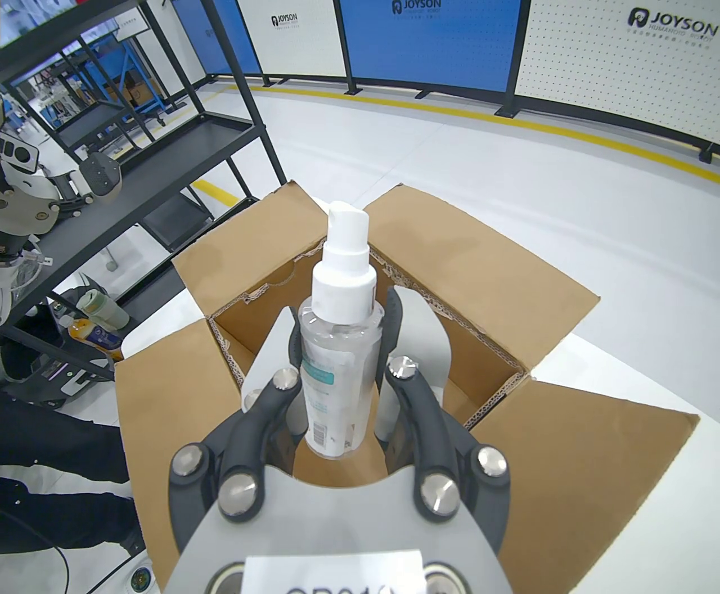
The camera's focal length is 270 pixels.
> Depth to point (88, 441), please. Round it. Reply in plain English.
The depth is 64 centimeters.
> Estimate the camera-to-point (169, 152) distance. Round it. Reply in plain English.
It's roughly 76 centimeters from the lens.
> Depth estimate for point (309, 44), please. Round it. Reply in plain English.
242 centimeters or so.
